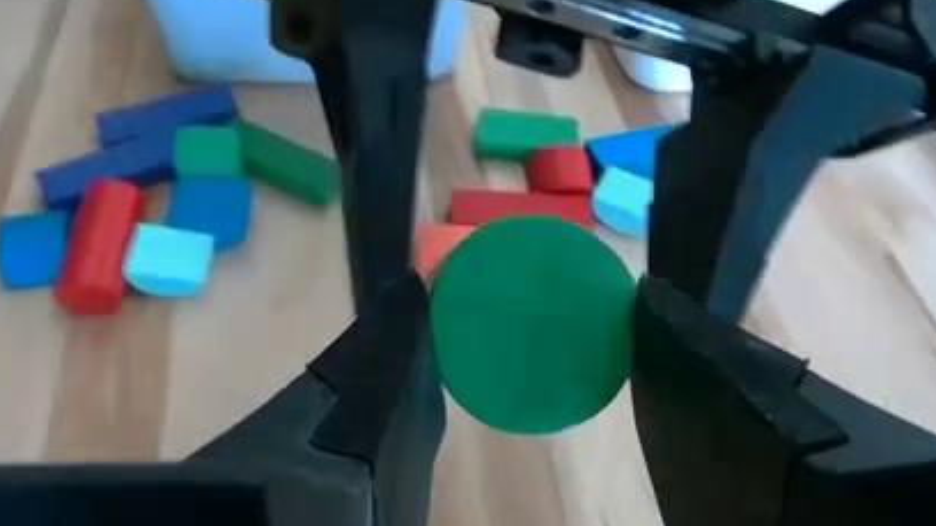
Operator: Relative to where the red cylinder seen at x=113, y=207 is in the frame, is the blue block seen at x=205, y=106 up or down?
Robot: up
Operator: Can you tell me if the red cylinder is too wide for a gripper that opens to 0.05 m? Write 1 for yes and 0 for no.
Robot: 0
